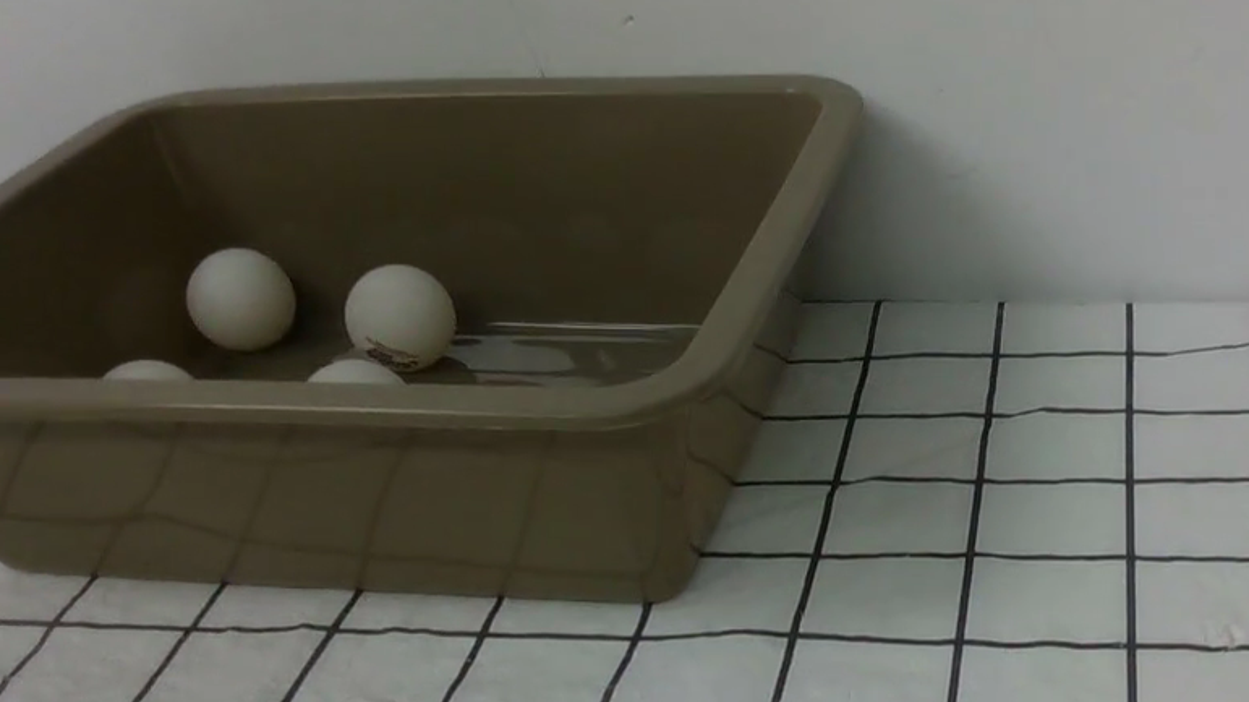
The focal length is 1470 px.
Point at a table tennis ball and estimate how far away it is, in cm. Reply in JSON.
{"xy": [242, 295], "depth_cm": 58.0}
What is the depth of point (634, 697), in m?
0.416
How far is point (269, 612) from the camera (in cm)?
46.8
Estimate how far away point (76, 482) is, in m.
0.449
